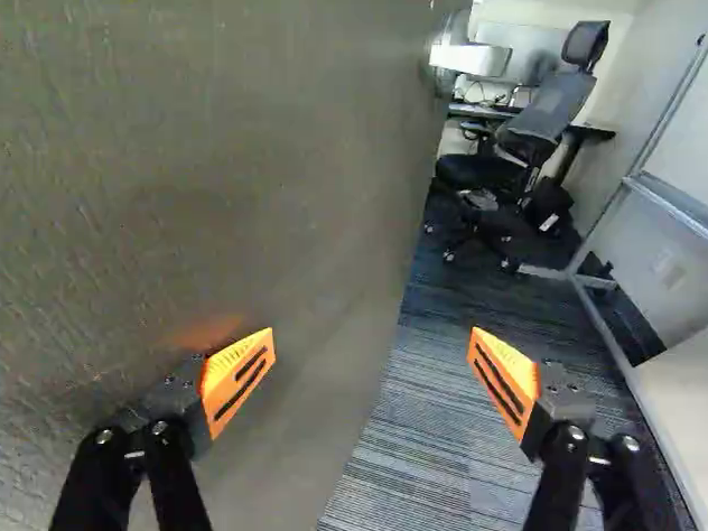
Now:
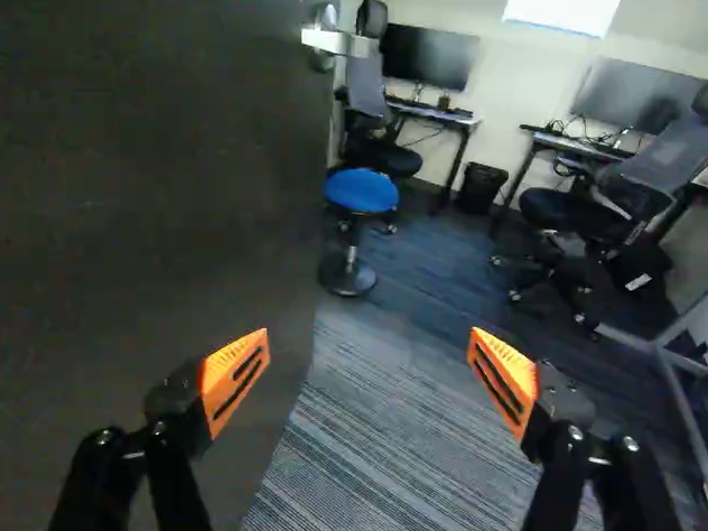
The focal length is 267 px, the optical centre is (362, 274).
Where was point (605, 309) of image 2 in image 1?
[524, 251]
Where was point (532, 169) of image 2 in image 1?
[444, 138]
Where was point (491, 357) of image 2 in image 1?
on the gripper
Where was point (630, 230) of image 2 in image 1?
[528, 177]
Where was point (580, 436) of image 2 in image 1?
on the gripper
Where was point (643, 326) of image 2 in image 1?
[557, 258]
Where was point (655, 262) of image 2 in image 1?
[561, 202]
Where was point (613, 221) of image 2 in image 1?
[514, 172]
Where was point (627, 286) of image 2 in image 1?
[541, 227]
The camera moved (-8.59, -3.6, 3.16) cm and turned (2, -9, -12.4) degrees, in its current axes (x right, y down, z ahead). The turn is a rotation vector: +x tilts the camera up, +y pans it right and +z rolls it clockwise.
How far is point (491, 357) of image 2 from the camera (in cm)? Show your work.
Match in image 1: it moves with the camera, so can't triangulate
Depth by eye: about 15.2 cm
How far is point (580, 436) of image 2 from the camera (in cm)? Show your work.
Match in image 1: it moves with the camera, so can't triangulate
Depth by eye: about 10.2 cm
